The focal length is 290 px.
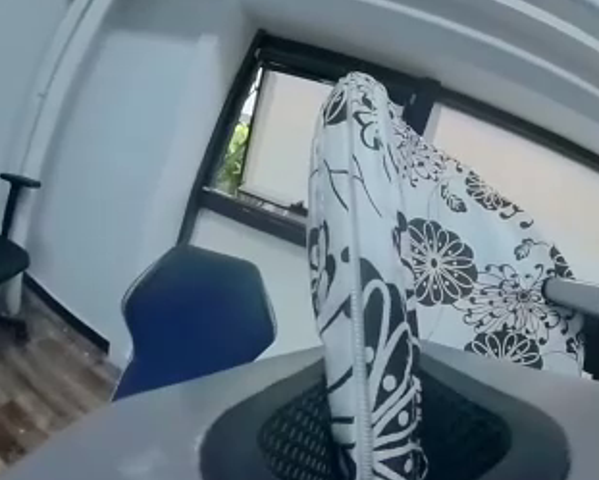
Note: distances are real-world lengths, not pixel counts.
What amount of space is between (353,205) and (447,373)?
0.190ft

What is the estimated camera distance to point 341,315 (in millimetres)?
84

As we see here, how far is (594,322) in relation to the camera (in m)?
0.202

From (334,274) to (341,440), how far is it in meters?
0.049

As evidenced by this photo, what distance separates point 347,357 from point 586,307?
28.0 centimetres

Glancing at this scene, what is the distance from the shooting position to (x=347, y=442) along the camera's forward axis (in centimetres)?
7.5

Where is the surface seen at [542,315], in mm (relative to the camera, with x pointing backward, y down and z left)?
(-224, 84, -233)

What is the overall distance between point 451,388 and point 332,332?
0.037m

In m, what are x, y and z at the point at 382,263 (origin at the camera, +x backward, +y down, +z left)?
(-0.086, 0.007, -0.025)

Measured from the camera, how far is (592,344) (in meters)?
0.203

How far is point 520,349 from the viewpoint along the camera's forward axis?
0.721ft

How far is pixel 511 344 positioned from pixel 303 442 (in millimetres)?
241

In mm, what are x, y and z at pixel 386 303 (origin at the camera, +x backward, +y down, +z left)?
(-84, 19, -25)

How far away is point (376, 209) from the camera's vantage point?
0.091 metres

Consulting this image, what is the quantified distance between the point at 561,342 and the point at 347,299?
0.293 m

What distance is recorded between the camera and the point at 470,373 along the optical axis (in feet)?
0.223

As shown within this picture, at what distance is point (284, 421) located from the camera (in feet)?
0.234

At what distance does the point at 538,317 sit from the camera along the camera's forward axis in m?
0.224
